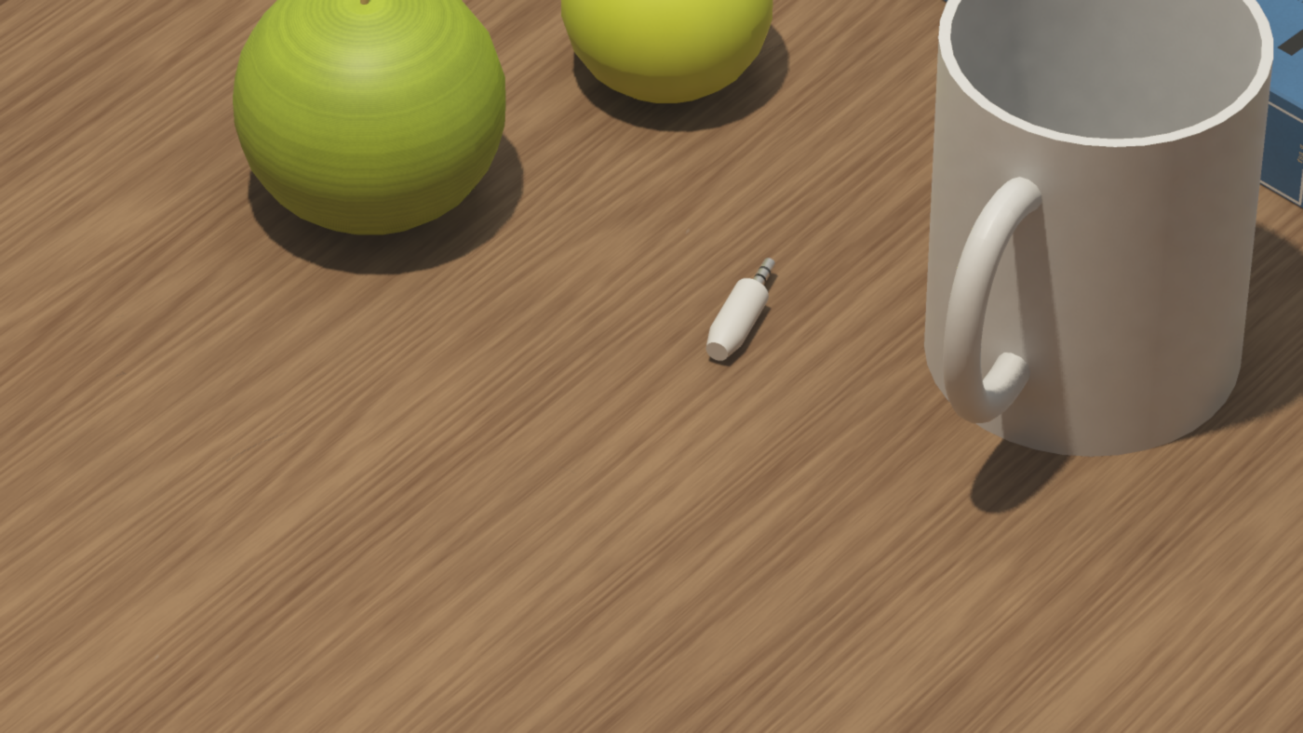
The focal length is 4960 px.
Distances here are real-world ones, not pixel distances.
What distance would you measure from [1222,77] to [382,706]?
28.5 cm

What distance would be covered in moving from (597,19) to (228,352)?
148 mm

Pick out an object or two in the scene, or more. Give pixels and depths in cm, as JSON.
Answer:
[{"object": "plug", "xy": [739, 313], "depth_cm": 137.4}]

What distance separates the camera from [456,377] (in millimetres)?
1369

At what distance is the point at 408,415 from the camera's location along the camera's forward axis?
1358mm

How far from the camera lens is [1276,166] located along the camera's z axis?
1419 millimetres

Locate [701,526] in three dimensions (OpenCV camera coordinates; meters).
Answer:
(0.013, 0.043, 1.326)

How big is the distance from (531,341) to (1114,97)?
0.574 ft

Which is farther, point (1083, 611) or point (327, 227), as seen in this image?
point (327, 227)

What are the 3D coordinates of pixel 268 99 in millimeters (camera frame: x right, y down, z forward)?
(-106, -74, 1374)

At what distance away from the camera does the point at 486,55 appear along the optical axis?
138.7cm

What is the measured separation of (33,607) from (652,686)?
16.5 cm

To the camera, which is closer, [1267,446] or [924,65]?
[1267,446]

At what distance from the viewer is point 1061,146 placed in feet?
4.180

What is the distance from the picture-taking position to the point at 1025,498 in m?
1.333

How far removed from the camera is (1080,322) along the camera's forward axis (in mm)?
1313

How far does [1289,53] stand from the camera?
1.415 metres
